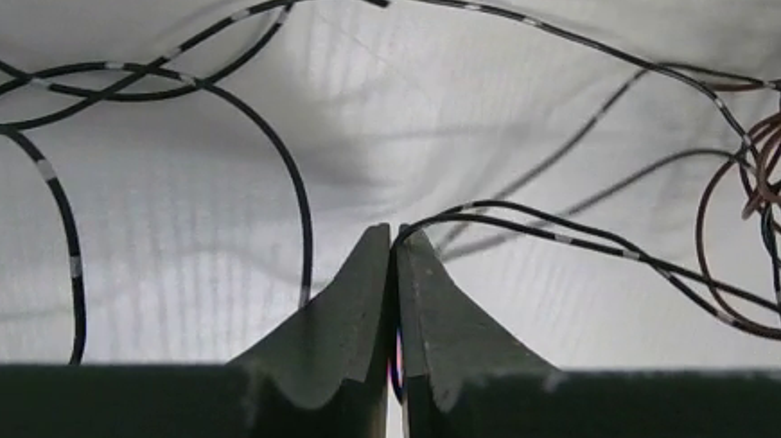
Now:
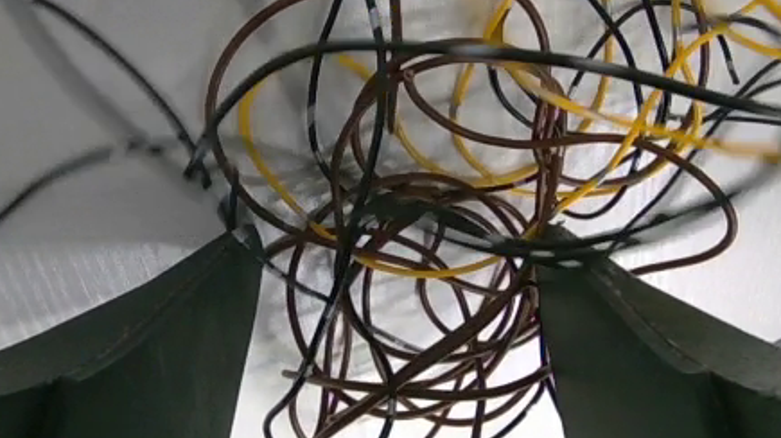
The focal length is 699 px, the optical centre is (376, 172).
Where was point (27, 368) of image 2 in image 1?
on the gripper
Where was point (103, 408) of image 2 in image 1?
on the gripper
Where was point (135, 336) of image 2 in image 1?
on the gripper
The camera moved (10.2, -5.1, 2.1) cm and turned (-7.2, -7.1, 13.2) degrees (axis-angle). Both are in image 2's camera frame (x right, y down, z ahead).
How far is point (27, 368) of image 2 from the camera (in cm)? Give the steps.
Same point in image 1: it moves with the camera, so can't triangulate
Depth ≈ 7.6 cm
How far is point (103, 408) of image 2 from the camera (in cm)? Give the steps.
Same point in image 1: it moves with the camera, so can't triangulate
Depth ≈ 7.6 cm
